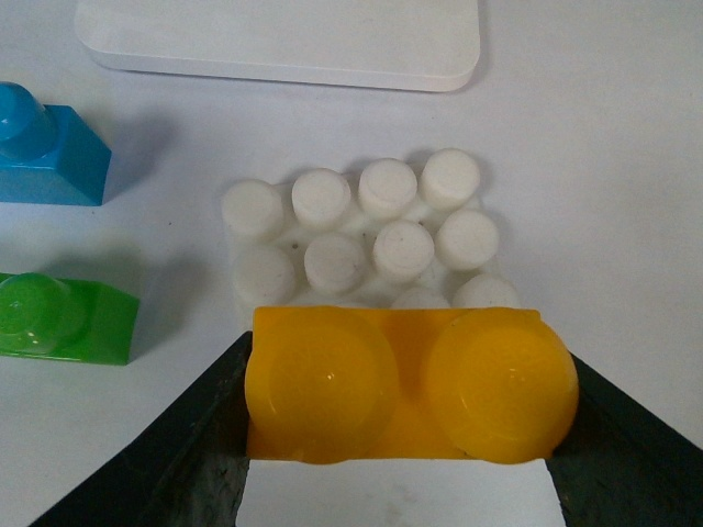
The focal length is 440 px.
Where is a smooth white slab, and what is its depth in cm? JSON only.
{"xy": [287, 45], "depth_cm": 23.5}
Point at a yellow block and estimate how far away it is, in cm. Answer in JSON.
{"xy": [409, 382], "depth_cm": 8.4}
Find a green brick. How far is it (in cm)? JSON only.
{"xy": [60, 318], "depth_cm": 15.1}
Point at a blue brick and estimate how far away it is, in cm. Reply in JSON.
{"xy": [44, 148], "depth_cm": 17.8}
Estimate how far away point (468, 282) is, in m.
0.20
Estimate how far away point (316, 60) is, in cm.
23.5
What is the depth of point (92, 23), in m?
0.23
